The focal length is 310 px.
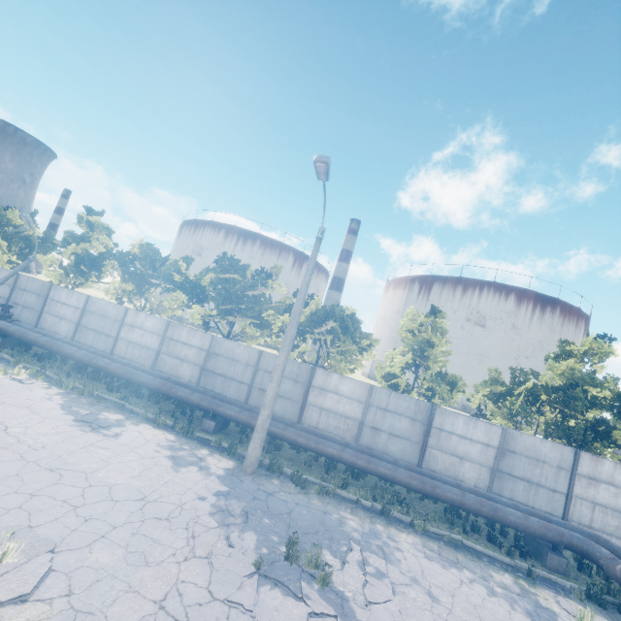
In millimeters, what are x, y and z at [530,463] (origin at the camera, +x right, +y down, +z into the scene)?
(9323, 6483, 13172)

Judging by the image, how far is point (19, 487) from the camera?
6723 mm

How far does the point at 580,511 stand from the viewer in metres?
12.6

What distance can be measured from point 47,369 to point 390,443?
16.7 meters

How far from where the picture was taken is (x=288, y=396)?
1547cm

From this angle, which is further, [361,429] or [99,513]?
[361,429]

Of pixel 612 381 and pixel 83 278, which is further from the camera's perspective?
pixel 83 278

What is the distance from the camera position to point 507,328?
70.1 metres

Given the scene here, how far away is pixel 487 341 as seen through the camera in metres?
70.4

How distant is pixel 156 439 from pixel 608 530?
58.5 ft

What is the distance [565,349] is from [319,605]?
71.9 feet

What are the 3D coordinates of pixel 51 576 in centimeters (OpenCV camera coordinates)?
(-416, 429, 500)

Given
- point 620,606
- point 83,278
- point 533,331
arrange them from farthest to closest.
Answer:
point 533,331
point 83,278
point 620,606

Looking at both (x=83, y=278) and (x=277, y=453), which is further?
(x=83, y=278)

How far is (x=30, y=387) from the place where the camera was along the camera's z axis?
12.2m

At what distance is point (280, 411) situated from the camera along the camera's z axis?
15.5m

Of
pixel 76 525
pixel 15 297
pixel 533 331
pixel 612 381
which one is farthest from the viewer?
pixel 533 331

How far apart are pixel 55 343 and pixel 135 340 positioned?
3.54 m

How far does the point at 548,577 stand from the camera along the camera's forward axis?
30.9 feet

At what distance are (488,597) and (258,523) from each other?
6034 mm

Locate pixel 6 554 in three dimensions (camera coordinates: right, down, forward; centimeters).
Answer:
(-488, 392, 498)

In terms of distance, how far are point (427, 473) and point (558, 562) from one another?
4.39 m

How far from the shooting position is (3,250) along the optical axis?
89.9 feet
